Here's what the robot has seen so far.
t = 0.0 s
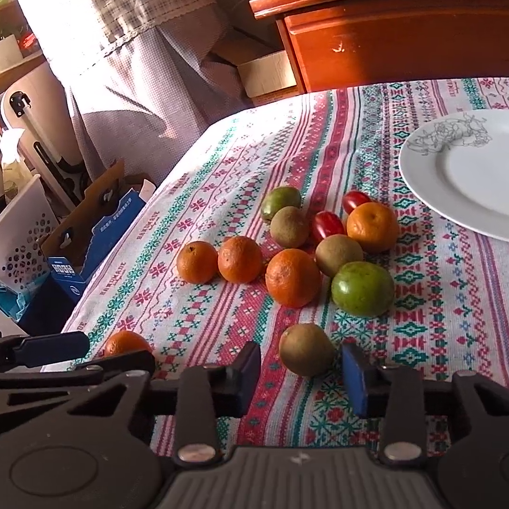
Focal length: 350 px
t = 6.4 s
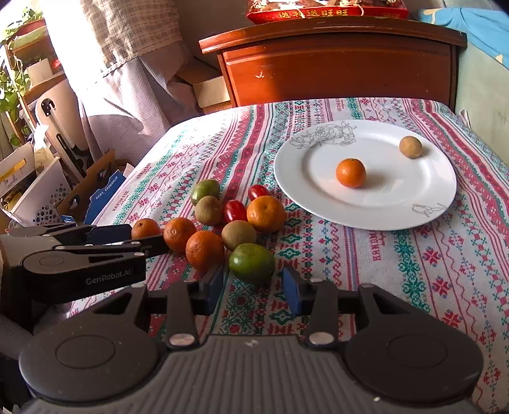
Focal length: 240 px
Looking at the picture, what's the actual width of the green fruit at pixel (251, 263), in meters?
about 0.033 m
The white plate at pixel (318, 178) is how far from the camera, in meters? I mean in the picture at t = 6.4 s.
about 0.233 m
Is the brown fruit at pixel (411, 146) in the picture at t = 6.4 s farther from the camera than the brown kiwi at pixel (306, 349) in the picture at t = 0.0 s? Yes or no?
yes
